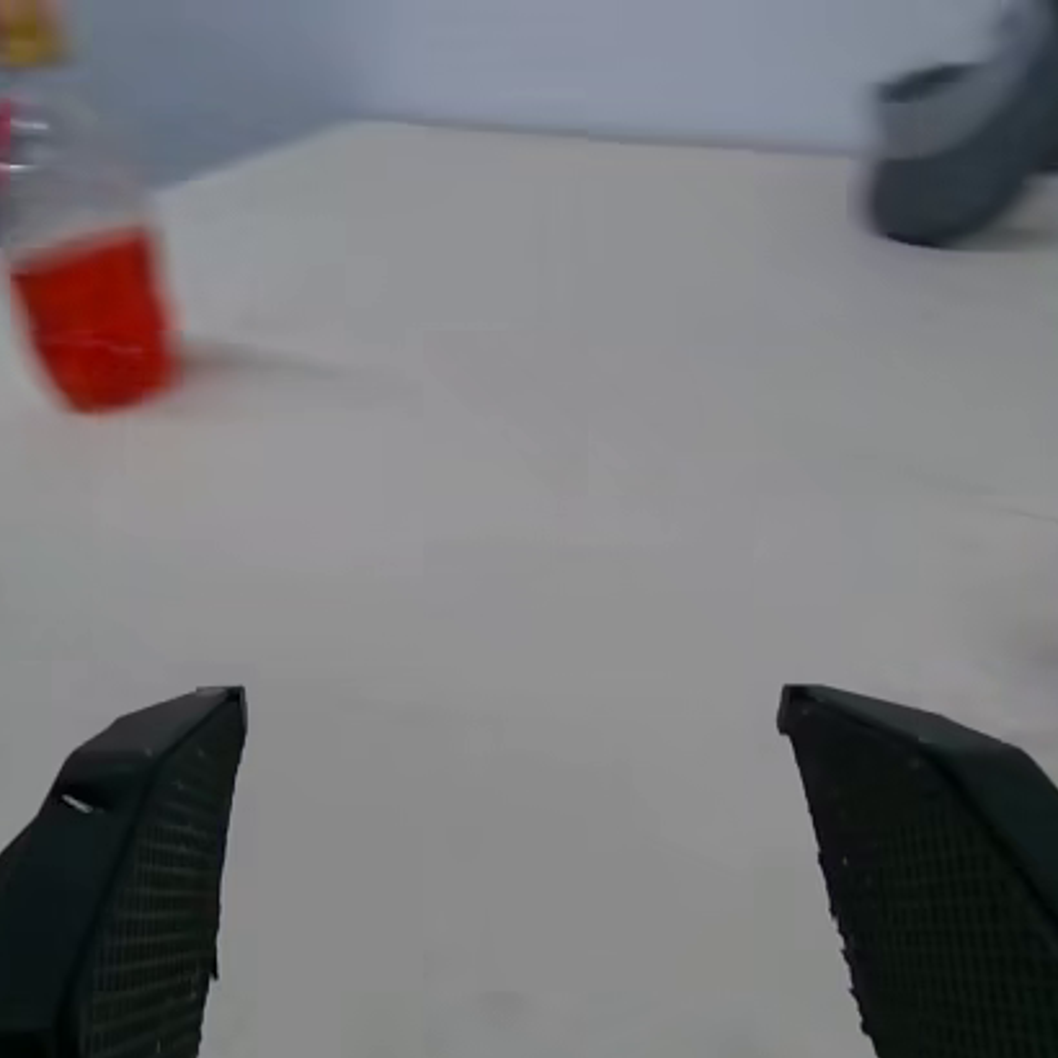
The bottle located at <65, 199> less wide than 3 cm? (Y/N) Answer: N.
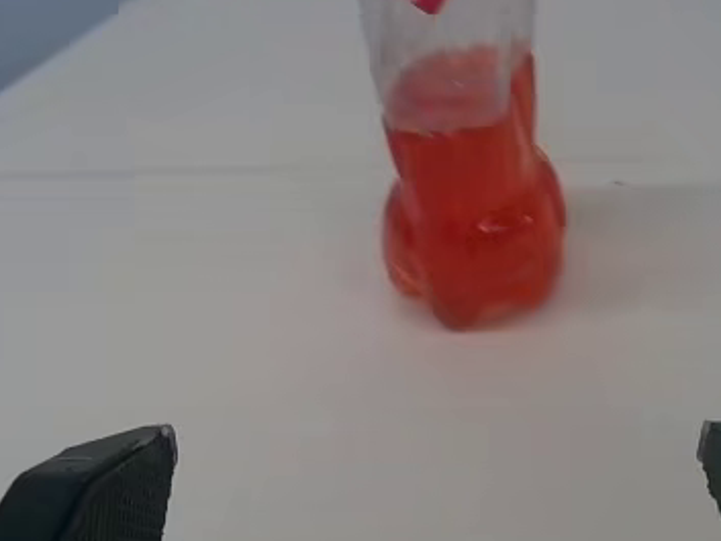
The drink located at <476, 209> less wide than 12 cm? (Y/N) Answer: Y.
